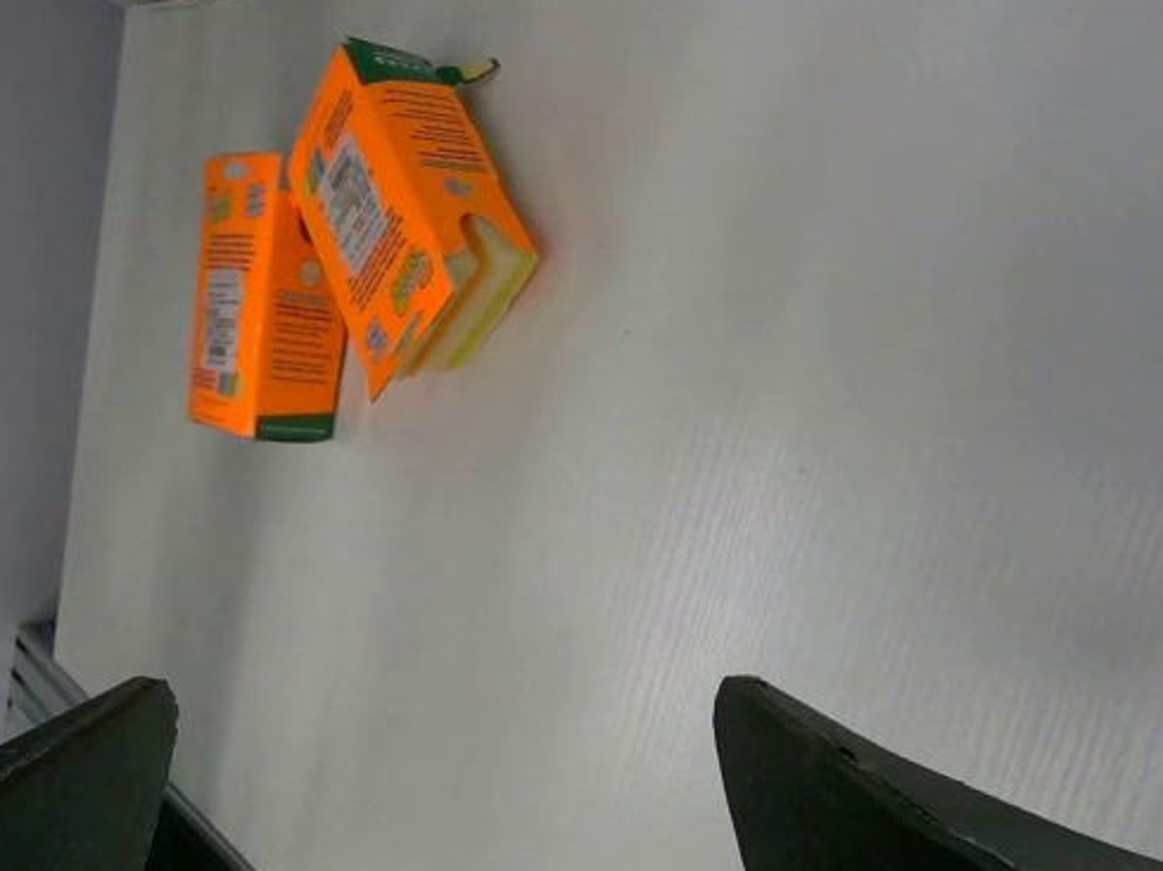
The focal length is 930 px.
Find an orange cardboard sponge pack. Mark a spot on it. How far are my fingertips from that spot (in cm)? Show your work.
Where the fingertips would meet: at (439, 692), depth ≈ 14.9 cm
Orange cardboard sponge pack: at (423, 248), depth ≈ 33.9 cm
Ahead = object depth − fingertip depth = 33.9 − 14.9 = 19.0 cm
Right of the fingertips ≈ -1.0 cm
Down from the fingertips ≈ -13.6 cm
Distance = √(ahead² + right² + down²) = √(19.0² + (-1.0)² + (-13.6)²) = 23.4 cm
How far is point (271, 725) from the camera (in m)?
0.519
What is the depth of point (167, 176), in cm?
59.2
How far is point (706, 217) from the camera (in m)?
0.314
